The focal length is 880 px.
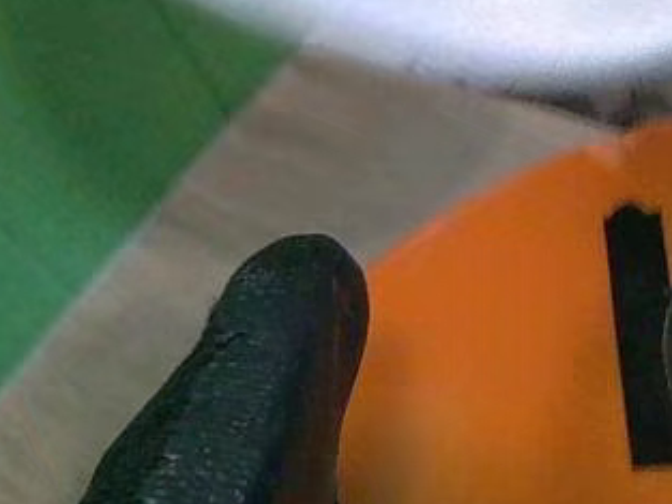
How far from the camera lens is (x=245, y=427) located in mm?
67

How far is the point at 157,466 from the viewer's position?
2.55 inches

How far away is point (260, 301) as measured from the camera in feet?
0.270

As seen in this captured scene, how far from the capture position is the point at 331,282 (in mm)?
90

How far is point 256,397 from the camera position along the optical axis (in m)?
0.069

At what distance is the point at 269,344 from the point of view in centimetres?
7.5

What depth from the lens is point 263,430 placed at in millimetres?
67

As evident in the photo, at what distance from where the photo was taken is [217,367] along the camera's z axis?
7.3 cm

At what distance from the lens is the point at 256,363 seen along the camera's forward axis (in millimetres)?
73
